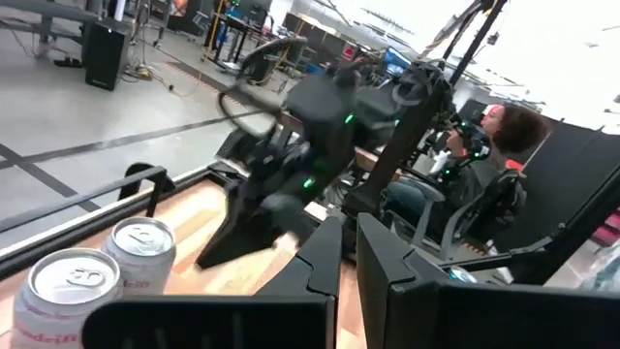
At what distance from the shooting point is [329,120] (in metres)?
0.291

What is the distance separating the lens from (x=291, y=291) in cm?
6.0

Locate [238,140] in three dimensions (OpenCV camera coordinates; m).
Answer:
(-0.073, -0.037, 0.312)

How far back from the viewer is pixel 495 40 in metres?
4.364

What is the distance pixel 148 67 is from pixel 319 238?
4.981 metres

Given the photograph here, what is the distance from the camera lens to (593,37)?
3845 mm

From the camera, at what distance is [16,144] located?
6.161 ft

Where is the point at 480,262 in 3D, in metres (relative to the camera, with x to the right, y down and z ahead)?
(0.357, 0.181, 0.661)

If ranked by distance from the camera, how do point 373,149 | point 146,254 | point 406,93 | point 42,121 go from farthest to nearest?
point 42,121 → point 406,93 → point 373,149 → point 146,254

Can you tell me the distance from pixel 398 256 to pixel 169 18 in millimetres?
6921

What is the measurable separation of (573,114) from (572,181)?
5.626 feet

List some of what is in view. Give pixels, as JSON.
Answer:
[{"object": "person", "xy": [504, 136]}]

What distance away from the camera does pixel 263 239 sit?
32.0 cm

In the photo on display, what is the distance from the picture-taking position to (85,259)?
0.250 meters

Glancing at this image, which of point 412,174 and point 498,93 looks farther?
point 498,93

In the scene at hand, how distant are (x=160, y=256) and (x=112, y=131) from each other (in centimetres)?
266.6

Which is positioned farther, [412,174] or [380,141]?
[412,174]

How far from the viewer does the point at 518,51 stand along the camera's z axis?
14.046 ft
